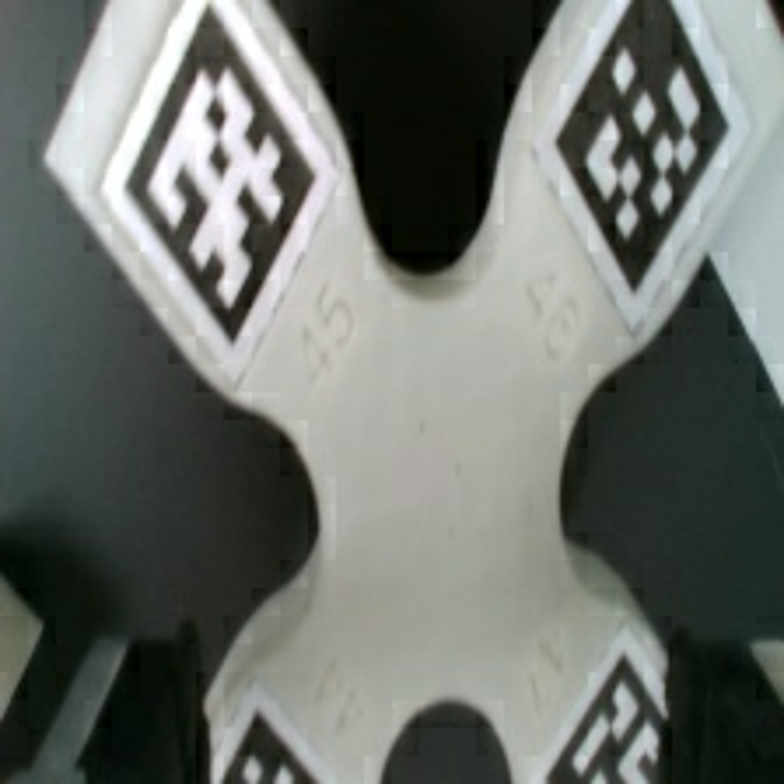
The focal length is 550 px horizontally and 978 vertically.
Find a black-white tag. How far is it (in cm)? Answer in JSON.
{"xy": [642, 131], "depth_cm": 8.5}
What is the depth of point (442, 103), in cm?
12.1
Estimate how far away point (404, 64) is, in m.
0.12
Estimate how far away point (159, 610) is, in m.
0.14
